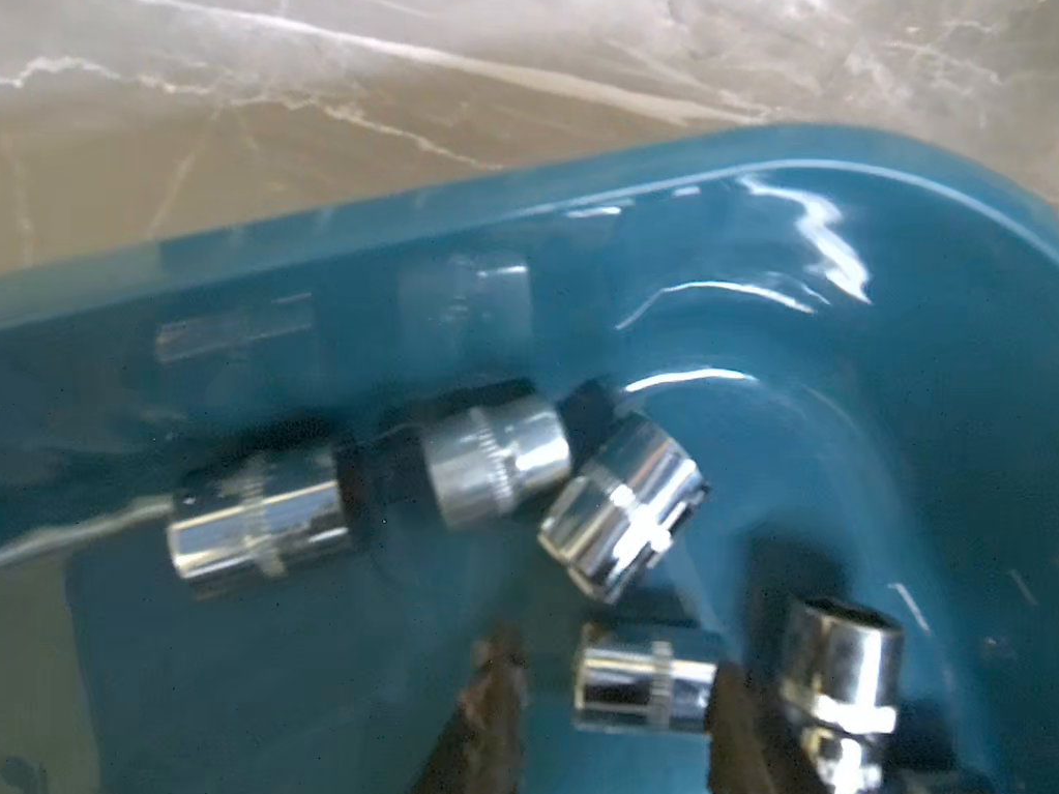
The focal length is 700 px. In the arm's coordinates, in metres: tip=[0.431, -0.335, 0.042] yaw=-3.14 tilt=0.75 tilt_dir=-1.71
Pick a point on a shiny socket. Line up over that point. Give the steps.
Shiny socket: at (634, 495)
Going straight down, the gripper lands at: (592, 675)
Error right in the image ≈ 0.006 m
Error up in the image ≈ 0.026 m
Image right, in the arm's axes = (cos(yaw), sin(yaw)) = (cos(-3.14), sin(-3.14)) = (-1.000, -0.002)
Image up, in the arm's axes = (-sin(yaw), cos(yaw)) = (0.002, -1.000)
Move = error right × image right + error up × image up = 0.006 × (-1.000, -0.002) + 0.026 × (0.002, -1.000) = (-0.006, -0.026) m
New position = tip + move = (0.431, -0.335) + (-0.006, -0.026) = (0.425, -0.361) m
Length of the move = √((-0.006)² + (-0.026)²) = 0.027 m
Lined up already (within 0.02 m)? 0.027 ≥ 0.02, so no
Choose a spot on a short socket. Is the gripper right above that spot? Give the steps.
Short socket: at (495, 451)
Going straight down, the gripper lands at: (592, 675)
Error right in the image ≈ -0.017 m
Error up in the image ≈ 0.033 m
Image right, in the arm's axes = (cos(yaw), sin(yaw)) = (cos(-3.14), sin(-3.14)) = (-1.000, -0.002)
Image up, in the arm's axes = (-sin(yaw), cos(yaw)) = (0.002, -1.000)
Move = error right × image right + error up × image up = -0.017 × (-1.000, -0.002) + 0.033 × (0.002, -1.000) = (0.017, -0.033) m
New position = tip + move = (0.431, -0.335) + (0.017, -0.033) = (0.448, -0.368) m
Length of the move = √(0.017² + (-0.033)²) = 0.037 m
Lined up (within 0.02 m)? 0.037 ≥ 0.02, so no
